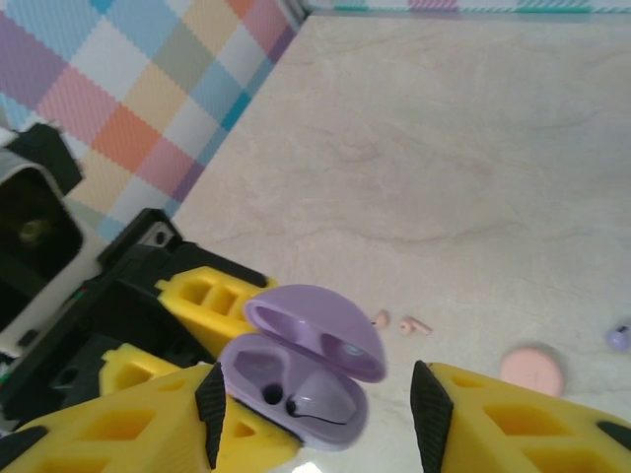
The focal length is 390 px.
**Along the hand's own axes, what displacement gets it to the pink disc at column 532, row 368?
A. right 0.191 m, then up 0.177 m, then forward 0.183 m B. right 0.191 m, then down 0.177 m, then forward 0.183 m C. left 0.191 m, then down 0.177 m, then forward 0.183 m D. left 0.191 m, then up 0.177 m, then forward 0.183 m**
B. right 0.191 m, then down 0.177 m, then forward 0.183 m

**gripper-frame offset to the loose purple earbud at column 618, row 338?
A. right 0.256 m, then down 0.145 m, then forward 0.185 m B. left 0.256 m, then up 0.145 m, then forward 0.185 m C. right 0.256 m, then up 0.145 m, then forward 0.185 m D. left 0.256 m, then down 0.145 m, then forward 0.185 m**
A. right 0.256 m, then down 0.145 m, then forward 0.185 m

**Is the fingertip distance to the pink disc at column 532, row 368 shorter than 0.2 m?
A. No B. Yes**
A. No

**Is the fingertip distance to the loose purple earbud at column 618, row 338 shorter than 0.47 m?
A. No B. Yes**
B. Yes

